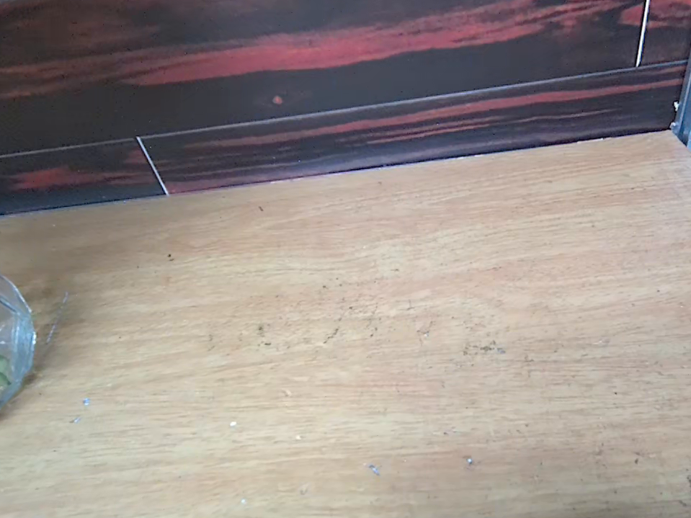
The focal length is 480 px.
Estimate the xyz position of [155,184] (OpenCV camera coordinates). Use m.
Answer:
(-0.179, -0.066, 0.517)

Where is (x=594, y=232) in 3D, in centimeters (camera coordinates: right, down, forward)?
(17.2, -1.7, 31.2)

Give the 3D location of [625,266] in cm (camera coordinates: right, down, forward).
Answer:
(17.6, 0.4, 27.9)

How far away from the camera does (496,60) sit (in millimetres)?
405

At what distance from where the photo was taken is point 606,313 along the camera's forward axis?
25.3cm

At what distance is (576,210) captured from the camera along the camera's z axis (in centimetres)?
33.5

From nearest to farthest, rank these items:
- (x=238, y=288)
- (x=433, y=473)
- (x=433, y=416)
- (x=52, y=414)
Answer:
(x=433, y=473)
(x=433, y=416)
(x=52, y=414)
(x=238, y=288)

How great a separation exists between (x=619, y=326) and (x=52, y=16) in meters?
0.472

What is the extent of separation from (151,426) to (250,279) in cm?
11.5

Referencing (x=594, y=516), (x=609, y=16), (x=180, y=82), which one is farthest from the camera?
(x=180, y=82)

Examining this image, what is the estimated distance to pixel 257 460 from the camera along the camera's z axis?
0.774 ft

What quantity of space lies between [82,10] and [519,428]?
0.437 m

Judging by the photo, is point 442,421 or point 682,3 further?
point 682,3

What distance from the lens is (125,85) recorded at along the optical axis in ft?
1.505

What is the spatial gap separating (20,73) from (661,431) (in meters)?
0.539

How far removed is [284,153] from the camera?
1.570 ft

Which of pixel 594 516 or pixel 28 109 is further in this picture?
pixel 28 109

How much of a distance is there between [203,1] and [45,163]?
0.750ft

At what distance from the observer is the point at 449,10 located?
0.389 m

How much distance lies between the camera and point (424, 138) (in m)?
0.451

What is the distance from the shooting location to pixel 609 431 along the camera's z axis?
7.83 inches

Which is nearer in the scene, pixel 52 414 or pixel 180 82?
pixel 52 414

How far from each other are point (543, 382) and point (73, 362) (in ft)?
0.923
